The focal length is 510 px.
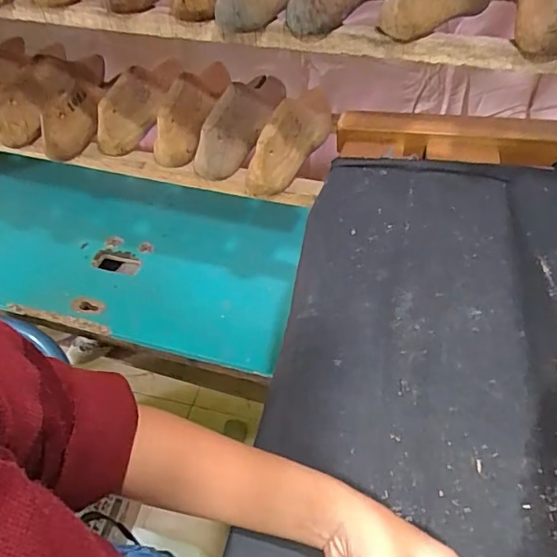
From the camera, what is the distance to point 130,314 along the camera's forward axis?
0.855m

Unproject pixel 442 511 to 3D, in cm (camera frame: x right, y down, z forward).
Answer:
(12.0, 17.1, 37.7)

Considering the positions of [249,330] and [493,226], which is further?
[249,330]

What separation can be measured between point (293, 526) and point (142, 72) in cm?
65.6

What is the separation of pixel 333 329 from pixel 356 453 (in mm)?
119

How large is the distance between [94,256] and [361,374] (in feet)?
2.175

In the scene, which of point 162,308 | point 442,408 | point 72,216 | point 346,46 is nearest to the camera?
point 442,408

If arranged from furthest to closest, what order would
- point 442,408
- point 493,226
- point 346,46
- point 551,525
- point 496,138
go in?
point 496,138 → point 493,226 → point 346,46 → point 442,408 → point 551,525

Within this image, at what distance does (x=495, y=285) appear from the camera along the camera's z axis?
51.1 cm

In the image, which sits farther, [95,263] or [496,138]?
[95,263]

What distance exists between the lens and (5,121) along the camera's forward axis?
2.422 ft

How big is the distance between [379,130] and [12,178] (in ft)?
2.818

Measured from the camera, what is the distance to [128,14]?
544 millimetres

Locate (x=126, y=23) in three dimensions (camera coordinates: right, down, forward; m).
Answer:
(-0.167, -0.280, 0.562)

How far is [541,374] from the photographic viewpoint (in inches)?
18.12

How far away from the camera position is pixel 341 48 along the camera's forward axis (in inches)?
19.94

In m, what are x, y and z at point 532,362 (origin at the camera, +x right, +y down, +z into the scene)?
(0.229, 0.075, 0.462)

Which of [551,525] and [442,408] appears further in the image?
[442,408]

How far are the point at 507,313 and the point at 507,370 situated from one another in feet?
0.216

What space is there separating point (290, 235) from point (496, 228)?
440 millimetres

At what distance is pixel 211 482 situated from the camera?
0.359 metres

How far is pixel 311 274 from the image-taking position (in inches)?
20.90

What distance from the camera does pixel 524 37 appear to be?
1.477 ft
